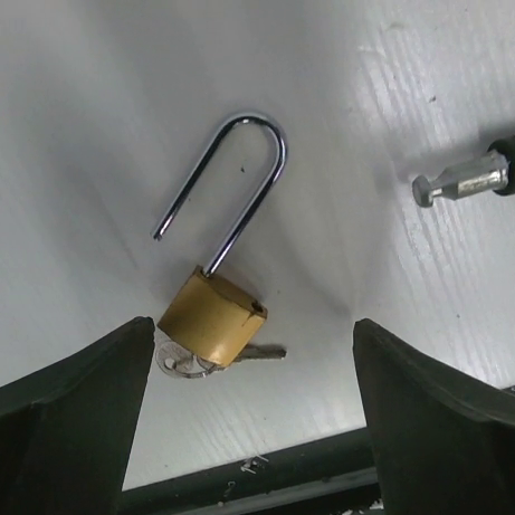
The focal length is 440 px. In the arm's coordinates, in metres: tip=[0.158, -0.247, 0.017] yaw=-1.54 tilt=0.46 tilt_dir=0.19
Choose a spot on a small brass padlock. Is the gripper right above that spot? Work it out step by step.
Small brass padlock: pixel (212, 317)
Spot straight below the gripper: (251, 328)
Error right in the picture ≈ -0.014 m
Error up in the picture ≈ 0.004 m
Picture right, in the arm's axes = (cos(yaw), sin(yaw)) = (cos(-1.54), sin(-1.54)) = (0.031, -1.000)
Picture up, in the arm's axes = (-sin(yaw), cos(yaw)) = (1.000, 0.031)
Move = error right · picture right + error up · picture up = -0.014 · (0.031, -1.000) + 0.004 · (1.000, 0.031) = (0.004, 0.014) m
Goal = tip + move = (0.158, -0.247) + (0.004, 0.014) = (0.162, -0.233) m
Distance to move = √(0.004² + 0.014²) = 0.015 m
Lined up (within 0.02 m)? 0.015 < 0.02, so yes
